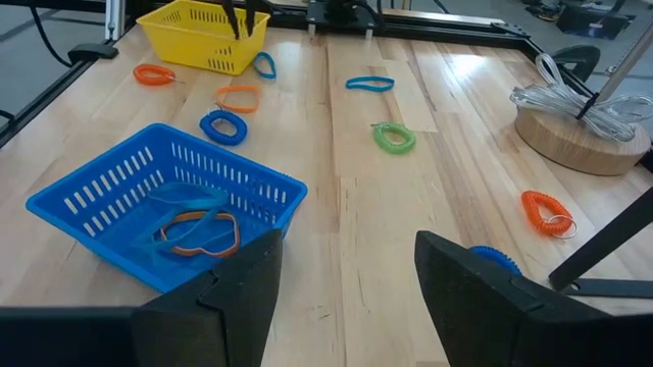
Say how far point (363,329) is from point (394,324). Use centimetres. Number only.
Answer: 2.3
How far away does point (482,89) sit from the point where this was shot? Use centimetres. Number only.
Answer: 51.5
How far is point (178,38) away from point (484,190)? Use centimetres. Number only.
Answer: 43.6
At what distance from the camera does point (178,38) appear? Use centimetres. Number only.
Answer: 45.0
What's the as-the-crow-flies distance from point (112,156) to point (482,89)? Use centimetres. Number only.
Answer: 50.4
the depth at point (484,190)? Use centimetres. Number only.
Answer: 34.6
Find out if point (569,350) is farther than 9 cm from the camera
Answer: no
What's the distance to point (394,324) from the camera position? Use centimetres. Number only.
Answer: 23.5
